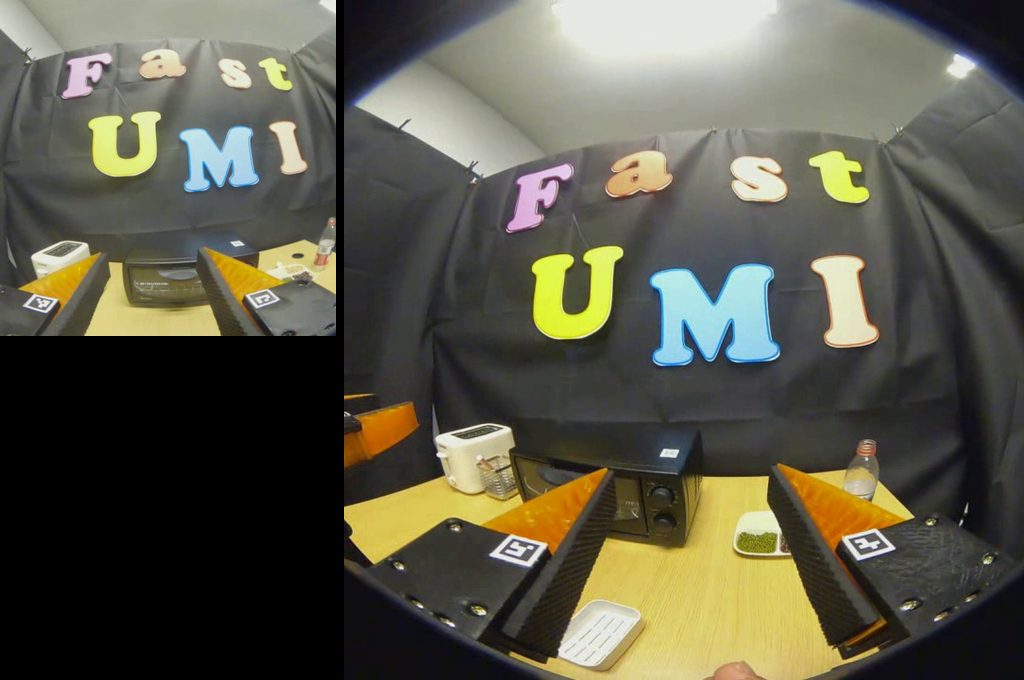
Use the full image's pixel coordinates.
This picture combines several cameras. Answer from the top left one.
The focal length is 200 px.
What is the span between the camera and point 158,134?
897 mm

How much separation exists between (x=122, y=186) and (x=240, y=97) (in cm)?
81.5

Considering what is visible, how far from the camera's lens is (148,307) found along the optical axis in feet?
1.468

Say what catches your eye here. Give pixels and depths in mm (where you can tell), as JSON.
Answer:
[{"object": "oven", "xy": [182, 276], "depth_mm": 432}, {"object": "bottle", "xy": [325, 244]}, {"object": "toaster", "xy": [59, 256], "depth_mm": 493}]

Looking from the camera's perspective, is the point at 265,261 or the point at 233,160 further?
the point at 233,160

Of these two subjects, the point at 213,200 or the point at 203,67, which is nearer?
the point at 213,200

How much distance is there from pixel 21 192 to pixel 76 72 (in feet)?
2.881

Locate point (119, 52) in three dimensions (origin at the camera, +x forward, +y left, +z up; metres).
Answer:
(1.005, 0.286, 0.836)

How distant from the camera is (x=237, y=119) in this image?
921mm

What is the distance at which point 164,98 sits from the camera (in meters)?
0.934

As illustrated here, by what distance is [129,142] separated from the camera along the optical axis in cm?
88.7

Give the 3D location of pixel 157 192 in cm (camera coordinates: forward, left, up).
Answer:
(84.8, 4.4, -12.2)

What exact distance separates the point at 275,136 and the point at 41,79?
1469 millimetres

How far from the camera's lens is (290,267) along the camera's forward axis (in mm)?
522

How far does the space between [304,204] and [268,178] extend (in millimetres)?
277

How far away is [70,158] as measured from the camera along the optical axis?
2.797 feet

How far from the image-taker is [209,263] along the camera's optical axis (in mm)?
121

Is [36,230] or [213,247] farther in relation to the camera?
[36,230]
